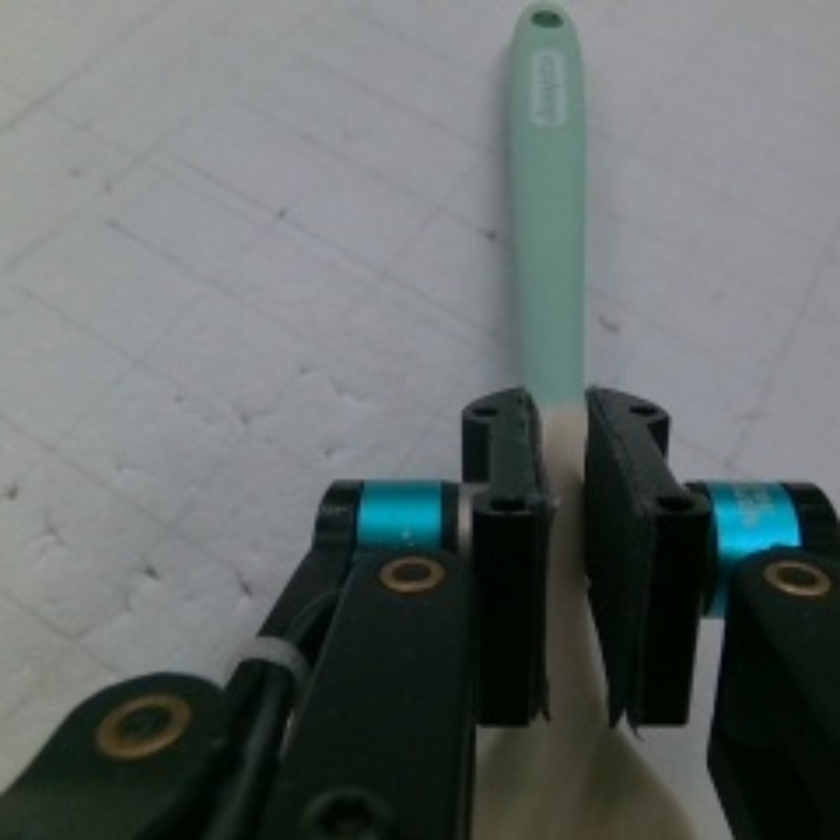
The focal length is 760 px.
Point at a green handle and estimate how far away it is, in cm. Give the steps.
Pixel: (547, 110)
Edge pixels: (512, 204), (582, 204)
Apparent size = 582 - 512 = 70 px
True size ~ 1.3 cm
Depth = focal length * true size / apparent size = 760 * 1.3 / 70 = 14.1 cm
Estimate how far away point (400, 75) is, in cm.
16.7
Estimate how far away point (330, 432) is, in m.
0.126
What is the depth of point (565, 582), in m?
0.093
